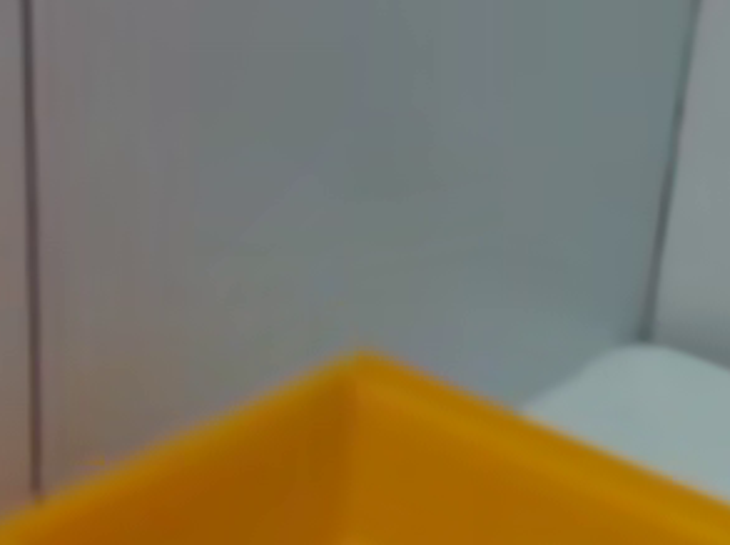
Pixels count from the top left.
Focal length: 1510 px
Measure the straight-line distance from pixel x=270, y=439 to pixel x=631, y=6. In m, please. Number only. 0.346
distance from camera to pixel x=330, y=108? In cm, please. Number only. 51.8
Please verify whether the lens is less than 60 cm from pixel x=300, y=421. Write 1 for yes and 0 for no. 1
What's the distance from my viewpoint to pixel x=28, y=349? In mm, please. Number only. 436
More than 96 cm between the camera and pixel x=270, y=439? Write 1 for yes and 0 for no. 0
